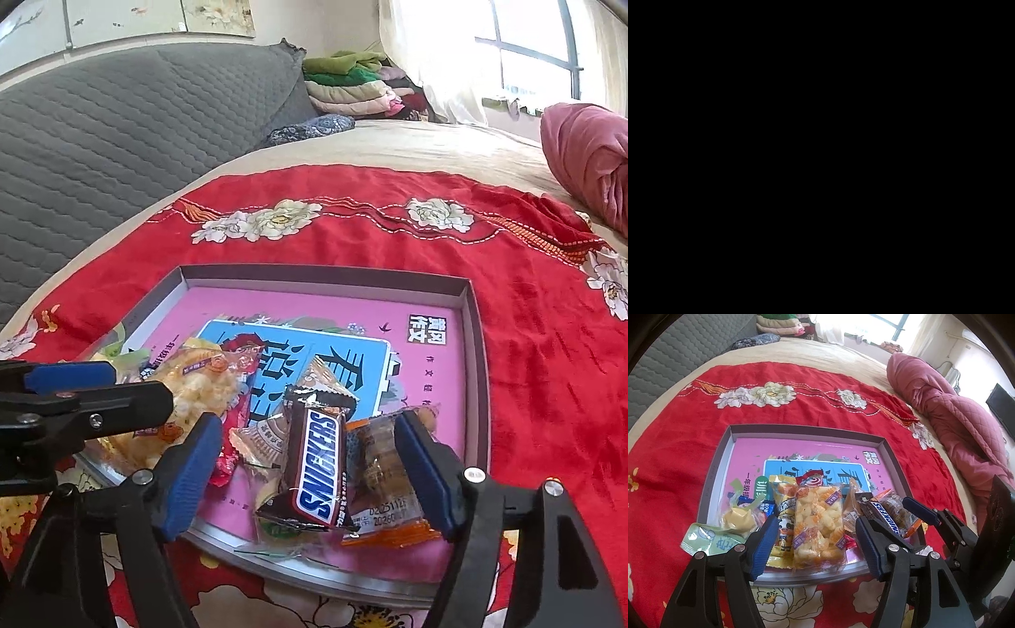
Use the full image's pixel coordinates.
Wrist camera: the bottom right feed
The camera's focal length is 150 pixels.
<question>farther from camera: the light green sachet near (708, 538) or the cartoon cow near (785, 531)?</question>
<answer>The cartoon cow, I'd say.</answer>
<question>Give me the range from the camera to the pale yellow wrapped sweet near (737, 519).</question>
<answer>Looks like 11.5 centimeters.</answer>
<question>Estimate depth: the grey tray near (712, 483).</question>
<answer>The camera is 16.3 centimeters from the grey tray near (712, 483).</answer>
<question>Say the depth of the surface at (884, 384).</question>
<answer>It's roughly 62.4 centimeters from the lens.</answer>
